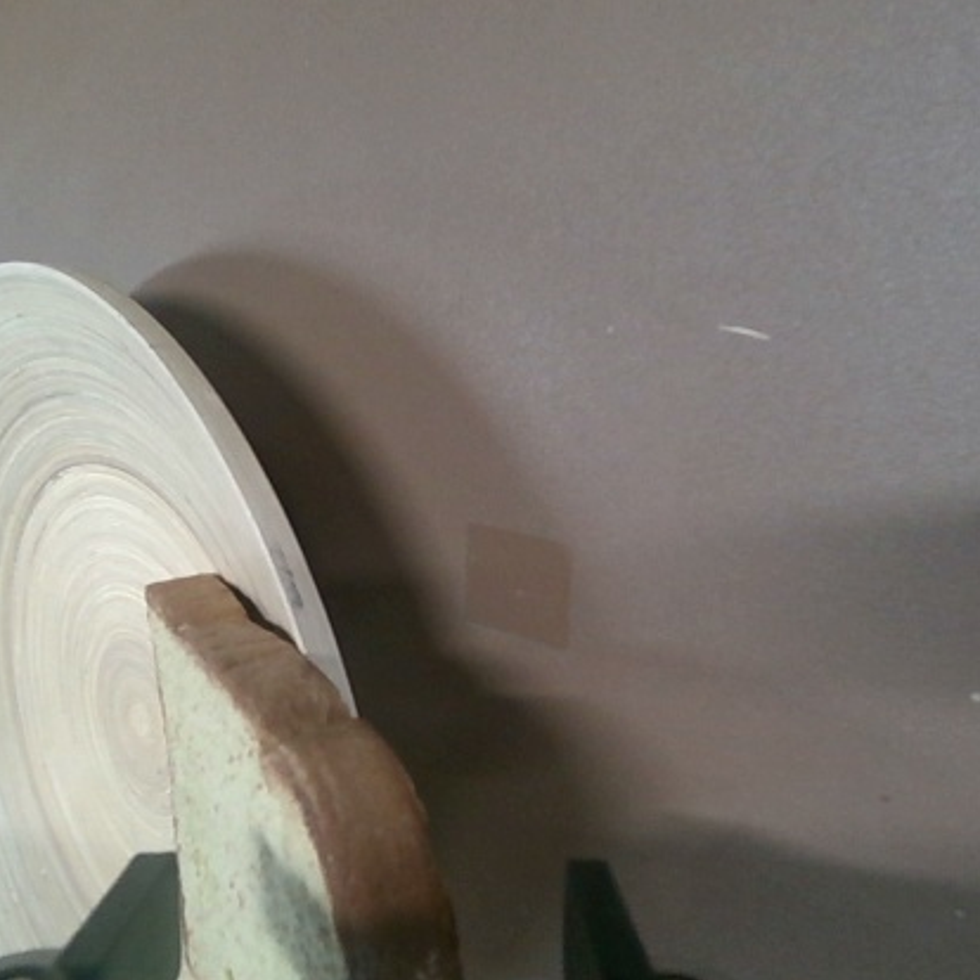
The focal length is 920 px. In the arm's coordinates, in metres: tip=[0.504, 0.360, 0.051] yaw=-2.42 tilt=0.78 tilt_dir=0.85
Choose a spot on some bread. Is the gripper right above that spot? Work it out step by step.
Bread: pixel (318, 910)
Spot straight below the gripper: (376, 902)
Offset right in the image ≈ 0.007 m, after correcting for the viewing angle (in raw pixels, the point is left of the landing spot)
Offset up in the image ≈ 0.010 m
Image right, in the arm's axes = (cos(yaw), sin(yaw)) = (cos(-2.42), sin(-2.42)) = (-0.751, -0.661)
Image up, in the arm's axes = (-sin(yaw), cos(yaw)) = (0.661, -0.751)
Move = offset right × image right + offset up × image up = 0.007 × (-0.751, -0.661) + 0.010 × (0.661, -0.751) = (0.001, -0.012) m
New position = tip + move = (0.504, 0.360) + (0.001, -0.012) = (0.505, 0.348) m
Distance to move = √(0.001² + (-0.012)²) = 0.012 m
Lined up (within 0.02 m)? 0.012 < 0.02, so yes
